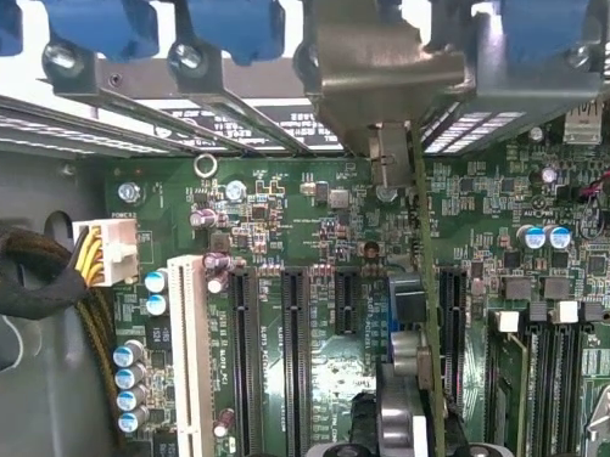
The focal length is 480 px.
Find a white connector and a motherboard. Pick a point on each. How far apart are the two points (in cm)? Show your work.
White connector: pixel (117, 232), depth ≈ 17.3 cm
Motherboard: pixel (602, 315), depth ≈ 17.7 cm
Difference in the image plane ≈ 18.0 cm
Depth difference = 17.7 - 17.3 = 0.4 cm
Straight-line distance = √(difference in the image plane² + depth difference²) = √(18.0² + 0.4²) = 18.0 cm
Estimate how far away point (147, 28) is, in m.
0.07
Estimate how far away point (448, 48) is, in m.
0.08
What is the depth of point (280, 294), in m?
0.19
